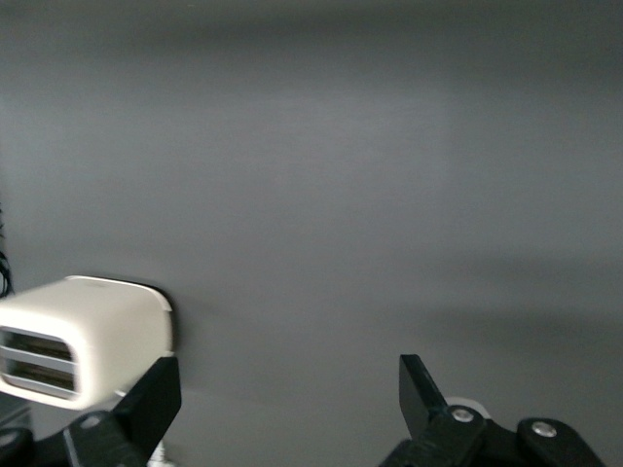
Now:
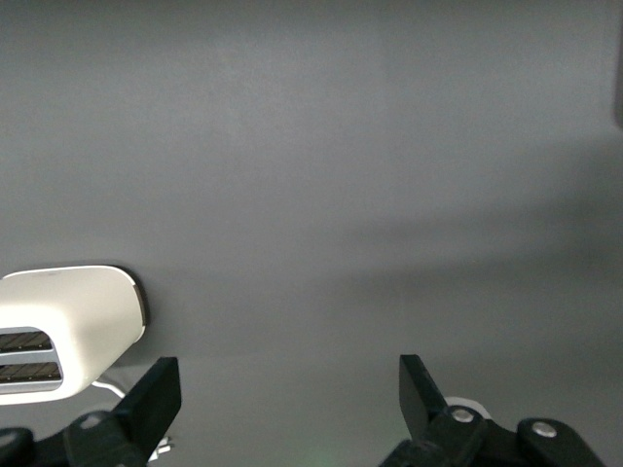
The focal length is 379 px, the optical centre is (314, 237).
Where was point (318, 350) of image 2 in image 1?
[332, 421]
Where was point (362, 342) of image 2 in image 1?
[380, 426]
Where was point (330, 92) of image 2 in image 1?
[385, 157]
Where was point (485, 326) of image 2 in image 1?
hidden
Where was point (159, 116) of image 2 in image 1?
[216, 157]
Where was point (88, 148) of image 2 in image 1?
[152, 177]
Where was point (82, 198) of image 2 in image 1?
[140, 221]
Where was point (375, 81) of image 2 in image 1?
[436, 151]
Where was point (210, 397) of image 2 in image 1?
[219, 436]
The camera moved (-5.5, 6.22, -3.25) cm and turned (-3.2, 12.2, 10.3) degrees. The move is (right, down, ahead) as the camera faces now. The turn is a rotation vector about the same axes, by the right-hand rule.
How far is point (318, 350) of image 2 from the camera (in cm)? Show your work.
In image 1: (332, 421)
Lens distortion: small
With the camera's turn undone = (332, 421) rotated by (3.2, -12.2, -10.3) degrees = (282, 397)
Disparity in y = 397 - 350 = 47 px
Pixels from centre = 397 - 237 = 160 px
Depth = (focal length * move down - pixels from centre * move ahead) / disparity = (379 * 6.22 - 160 * (-3.25)) / 47 = (2357.38 - (-520)) / 47 = 2877.38 / 47 = 61.2 cm
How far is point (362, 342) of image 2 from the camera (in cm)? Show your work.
In image 1: (380, 426)
Lens distortion: small
With the camera's turn undone = (380, 426) rotated by (3.2, -12.2, -10.3) degrees = (328, 389)
Disparity in y = 389 - 342 = 47 px
Pixels from centre = 389 - 237 = 152 px
Depth = (focal length * move down - pixels from centre * move ahead) / disparity = (379 * 6.22 - 152 * (-3.25)) / 47 = (2357.38 - (-494)) / 47 = 2851.38 / 47 = 60.7 cm
